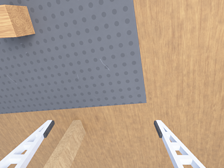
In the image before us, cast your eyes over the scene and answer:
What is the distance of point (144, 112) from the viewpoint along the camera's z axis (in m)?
1.455

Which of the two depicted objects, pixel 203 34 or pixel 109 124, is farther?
pixel 109 124

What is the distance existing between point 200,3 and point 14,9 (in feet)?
3.762

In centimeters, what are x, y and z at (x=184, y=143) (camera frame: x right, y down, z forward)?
(84.1, 69.0, 155.2)

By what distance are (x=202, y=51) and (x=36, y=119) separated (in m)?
2.076

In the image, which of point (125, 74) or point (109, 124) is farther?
point (109, 124)

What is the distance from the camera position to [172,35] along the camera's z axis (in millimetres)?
1067

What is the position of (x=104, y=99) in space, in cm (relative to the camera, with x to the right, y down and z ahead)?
(-1.9, 3.9, 34.2)

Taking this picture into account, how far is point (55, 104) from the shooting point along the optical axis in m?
0.383

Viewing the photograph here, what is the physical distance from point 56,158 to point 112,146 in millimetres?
795

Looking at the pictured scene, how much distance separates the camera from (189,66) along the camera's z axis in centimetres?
115.2

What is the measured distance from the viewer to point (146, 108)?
1428 mm

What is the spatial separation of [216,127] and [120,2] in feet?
5.450

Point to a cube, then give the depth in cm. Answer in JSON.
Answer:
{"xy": [15, 22], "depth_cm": 24.6}

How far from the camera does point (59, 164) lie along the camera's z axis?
122.7cm

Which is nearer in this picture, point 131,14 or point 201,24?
point 131,14

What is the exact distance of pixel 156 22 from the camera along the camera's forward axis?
1.045m

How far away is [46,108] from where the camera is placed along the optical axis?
39.8 cm
